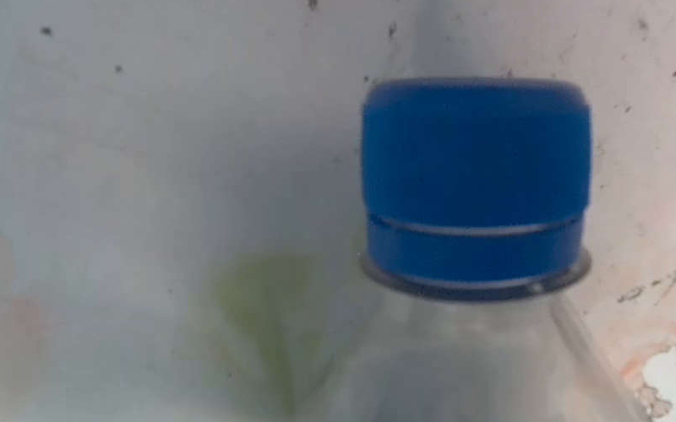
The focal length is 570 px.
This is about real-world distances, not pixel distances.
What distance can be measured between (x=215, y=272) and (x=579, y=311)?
0.255ft

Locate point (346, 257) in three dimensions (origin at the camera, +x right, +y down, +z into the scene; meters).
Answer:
(0.003, 0.009, 0.114)

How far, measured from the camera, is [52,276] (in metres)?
0.110

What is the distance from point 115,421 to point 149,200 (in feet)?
0.127

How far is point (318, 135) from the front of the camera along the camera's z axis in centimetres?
10.8

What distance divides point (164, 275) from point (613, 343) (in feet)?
0.321

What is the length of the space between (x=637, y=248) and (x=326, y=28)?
0.273 ft

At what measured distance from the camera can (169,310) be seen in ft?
0.371

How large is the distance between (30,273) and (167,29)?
0.044 metres

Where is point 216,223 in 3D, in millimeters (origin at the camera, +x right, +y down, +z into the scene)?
(-20, 2, 110)

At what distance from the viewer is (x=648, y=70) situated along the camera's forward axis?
0.367ft

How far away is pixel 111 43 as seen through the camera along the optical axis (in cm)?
10.2

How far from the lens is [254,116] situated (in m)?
0.107

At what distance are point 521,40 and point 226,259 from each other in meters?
0.068

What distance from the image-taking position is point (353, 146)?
0.359 feet

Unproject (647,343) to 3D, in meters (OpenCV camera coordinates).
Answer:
(0.076, 0.031, 0.127)

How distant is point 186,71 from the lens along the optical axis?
104 mm

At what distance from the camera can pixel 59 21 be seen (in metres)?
0.101
